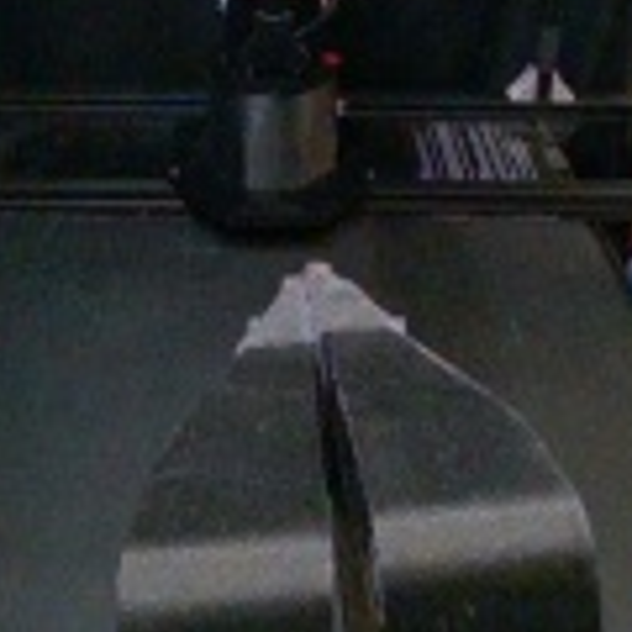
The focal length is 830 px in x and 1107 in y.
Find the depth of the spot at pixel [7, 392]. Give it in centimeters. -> I'd say 65.3 centimeters.
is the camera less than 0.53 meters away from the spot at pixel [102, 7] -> Nope
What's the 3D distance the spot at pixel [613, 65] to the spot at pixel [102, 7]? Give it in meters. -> Around 0.691 meters, point to point.
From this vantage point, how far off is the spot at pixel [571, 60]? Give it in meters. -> I'd estimate 1.100 meters.
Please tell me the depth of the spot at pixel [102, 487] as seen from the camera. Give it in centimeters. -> Maybe 58.9 centimeters.
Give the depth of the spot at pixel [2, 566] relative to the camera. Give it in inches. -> Approximately 21.4 inches.
